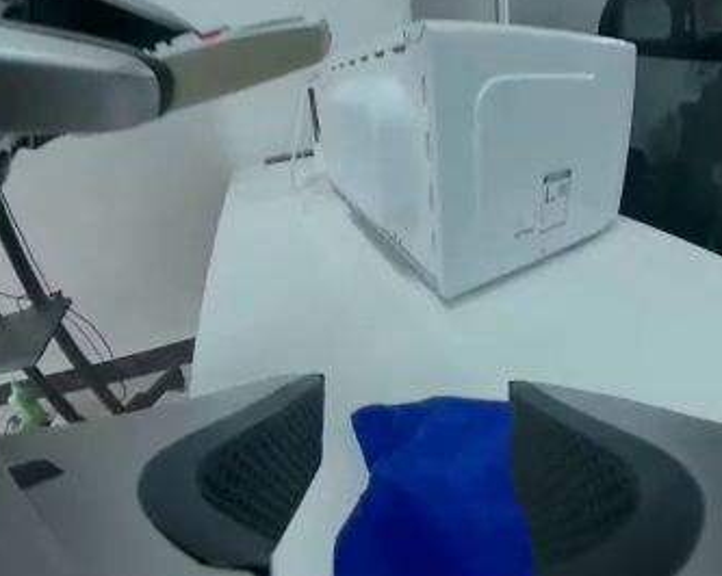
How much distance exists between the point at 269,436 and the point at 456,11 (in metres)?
1.040

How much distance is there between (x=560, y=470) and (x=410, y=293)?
0.290 metres

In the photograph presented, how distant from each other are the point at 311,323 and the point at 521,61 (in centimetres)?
31.4

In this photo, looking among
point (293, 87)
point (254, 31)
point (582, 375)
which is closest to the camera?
point (254, 31)

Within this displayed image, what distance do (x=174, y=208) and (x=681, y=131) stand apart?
1.474 meters

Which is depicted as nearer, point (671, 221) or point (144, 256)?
point (671, 221)

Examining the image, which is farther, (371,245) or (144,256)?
(144,256)

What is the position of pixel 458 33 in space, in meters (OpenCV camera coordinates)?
(0.064, -0.180, 0.181)

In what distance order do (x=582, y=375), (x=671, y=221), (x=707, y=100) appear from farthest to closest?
(x=671, y=221) > (x=707, y=100) > (x=582, y=375)

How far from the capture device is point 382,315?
1.097 ft

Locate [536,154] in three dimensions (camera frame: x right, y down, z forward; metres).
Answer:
(0.160, -0.120, 0.254)

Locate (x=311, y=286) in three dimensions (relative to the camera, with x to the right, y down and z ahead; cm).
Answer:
(-6.0, -0.1, 39.7)

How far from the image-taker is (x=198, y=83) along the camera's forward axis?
0.095 meters

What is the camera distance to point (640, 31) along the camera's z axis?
414mm

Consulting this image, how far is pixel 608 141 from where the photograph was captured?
0.918ft

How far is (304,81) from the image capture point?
964mm

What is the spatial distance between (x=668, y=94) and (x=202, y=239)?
1449mm

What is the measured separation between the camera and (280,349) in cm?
31.8

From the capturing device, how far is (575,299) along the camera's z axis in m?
0.288

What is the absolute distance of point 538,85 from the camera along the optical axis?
21.7 cm

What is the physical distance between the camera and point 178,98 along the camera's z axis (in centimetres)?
9.7

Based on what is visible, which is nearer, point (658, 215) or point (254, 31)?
point (254, 31)

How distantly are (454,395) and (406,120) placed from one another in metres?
0.223
